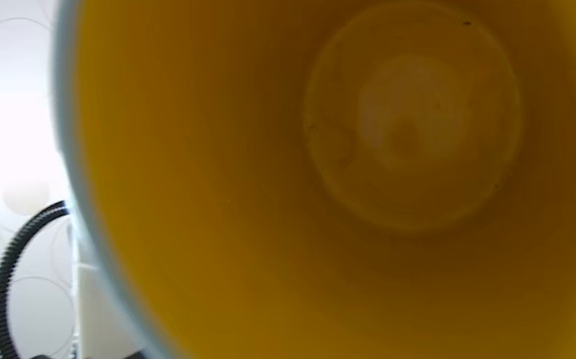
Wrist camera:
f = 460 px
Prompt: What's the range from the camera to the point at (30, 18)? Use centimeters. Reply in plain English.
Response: The estimated depth of the point at (30, 18) from the camera is 67.7 centimeters.

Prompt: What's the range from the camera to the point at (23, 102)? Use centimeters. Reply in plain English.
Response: The estimated depth of the point at (23, 102) from the camera is 70.1 centimeters.

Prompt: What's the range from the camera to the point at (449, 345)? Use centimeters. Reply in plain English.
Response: The estimated depth of the point at (449, 345) from the camera is 8.1 centimeters.

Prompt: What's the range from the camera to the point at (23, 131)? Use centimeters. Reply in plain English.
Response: The estimated depth of the point at (23, 131) from the camera is 70.9 centimeters.

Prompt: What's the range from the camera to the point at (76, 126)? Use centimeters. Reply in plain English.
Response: The estimated depth of the point at (76, 126) from the camera is 6.6 centimeters.

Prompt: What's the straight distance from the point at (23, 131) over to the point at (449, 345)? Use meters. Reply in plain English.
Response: The actual distance between the point at (23, 131) and the point at (449, 345) is close to 0.728 meters.

